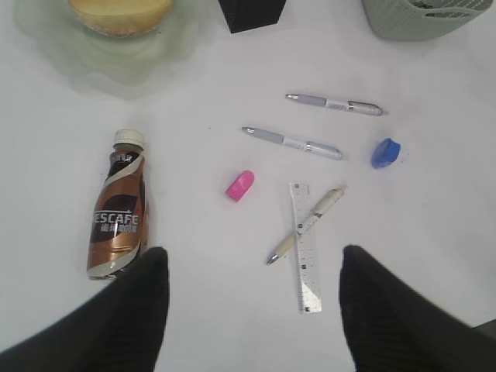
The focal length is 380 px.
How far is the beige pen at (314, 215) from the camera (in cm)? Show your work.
Real span ≈ 13.5 cm
Opposite edges: (269, 264), (340, 188)
Apparent span = √((340 - 269)² + (264 - 188)²) = 104 px
Depth = focal length · real span / apparent span = 380 · 13.5 / 104 = 49.3 cm
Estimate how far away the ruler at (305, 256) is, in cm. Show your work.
Real span ≈ 15.7 cm
Opposite edges: (299, 183), (311, 312)
Apparent span = √((311 - 299)² + (312 - 183)²) = 130 px
Depth = focal length · real span / apparent span = 380 · 15.7 / 130 = 45.9 cm
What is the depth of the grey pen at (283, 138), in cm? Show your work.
Real span ≈ 13.8 cm
Opposite edges: (242, 127), (342, 155)
Apparent span = √((342 - 242)² + (155 - 127)²) = 104 px
Depth = focal length · real span / apparent span = 380 · 13.8 / 104 = 50.4 cm
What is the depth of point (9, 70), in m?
0.458
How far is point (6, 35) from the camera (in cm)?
46.7
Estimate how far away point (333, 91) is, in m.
0.534
